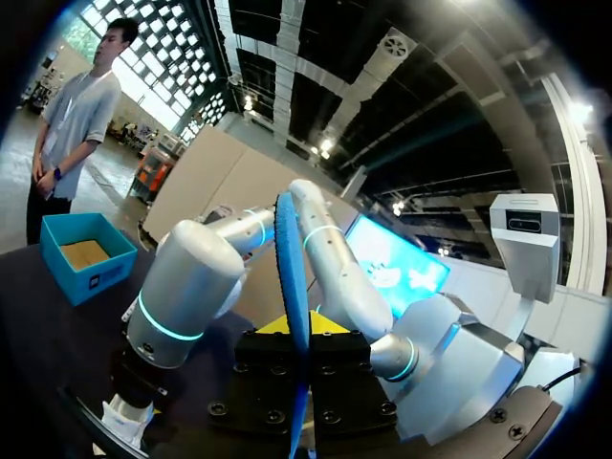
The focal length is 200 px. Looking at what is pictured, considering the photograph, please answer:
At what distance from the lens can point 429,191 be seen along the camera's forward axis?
18.969 ft

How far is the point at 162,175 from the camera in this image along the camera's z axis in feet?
10.726

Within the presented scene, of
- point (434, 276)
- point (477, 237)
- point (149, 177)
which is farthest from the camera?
point (477, 237)

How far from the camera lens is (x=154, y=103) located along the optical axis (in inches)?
171.81

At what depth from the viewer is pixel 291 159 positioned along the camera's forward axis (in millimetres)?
7574

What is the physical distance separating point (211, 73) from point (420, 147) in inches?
300.64

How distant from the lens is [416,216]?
23.672 ft

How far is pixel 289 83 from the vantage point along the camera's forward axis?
184.10 inches

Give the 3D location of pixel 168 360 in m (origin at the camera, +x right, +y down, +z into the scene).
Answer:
(-0.169, 0.158, 0.172)

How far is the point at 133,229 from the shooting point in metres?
2.186

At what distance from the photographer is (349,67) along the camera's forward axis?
3.288 m

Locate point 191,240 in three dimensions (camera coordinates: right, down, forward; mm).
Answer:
(-107, 6, 171)

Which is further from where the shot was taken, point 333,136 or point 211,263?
point 333,136

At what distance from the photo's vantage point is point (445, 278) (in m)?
1.451

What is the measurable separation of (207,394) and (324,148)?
770.9 centimetres

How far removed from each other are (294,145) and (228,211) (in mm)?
6513

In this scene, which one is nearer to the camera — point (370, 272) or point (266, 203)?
point (370, 272)

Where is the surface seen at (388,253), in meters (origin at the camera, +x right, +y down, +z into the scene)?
(0.780, 0.181, 1.760)

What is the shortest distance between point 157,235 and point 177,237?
2761mm

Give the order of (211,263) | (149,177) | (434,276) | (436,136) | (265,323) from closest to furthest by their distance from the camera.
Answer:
1. (211,263)
2. (434,276)
3. (265,323)
4. (149,177)
5. (436,136)

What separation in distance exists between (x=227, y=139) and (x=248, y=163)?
0.498 m

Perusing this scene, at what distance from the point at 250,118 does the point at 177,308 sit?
29.192ft

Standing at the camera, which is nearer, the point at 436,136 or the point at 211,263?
the point at 211,263
